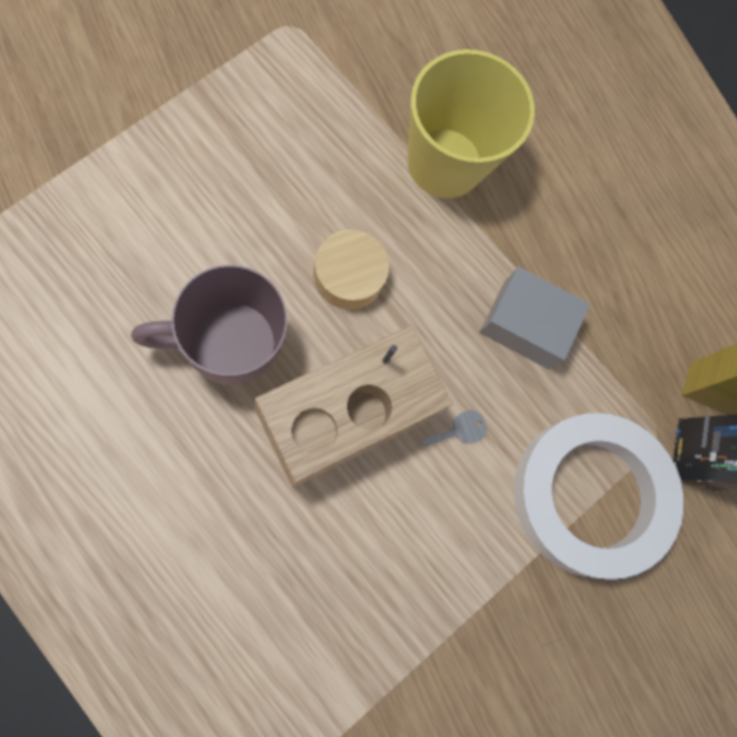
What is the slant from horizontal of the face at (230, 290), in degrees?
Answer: 82°
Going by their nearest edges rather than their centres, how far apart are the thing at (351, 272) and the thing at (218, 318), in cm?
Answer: 4.1cm
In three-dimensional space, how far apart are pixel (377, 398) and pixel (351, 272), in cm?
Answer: 9.6cm
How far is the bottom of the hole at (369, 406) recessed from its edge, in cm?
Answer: 3.1cm
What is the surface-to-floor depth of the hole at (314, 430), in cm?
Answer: 1.2cm
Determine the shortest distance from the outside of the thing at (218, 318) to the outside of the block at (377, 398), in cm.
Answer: 1.5cm
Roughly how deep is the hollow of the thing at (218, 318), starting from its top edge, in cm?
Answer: 6.7cm
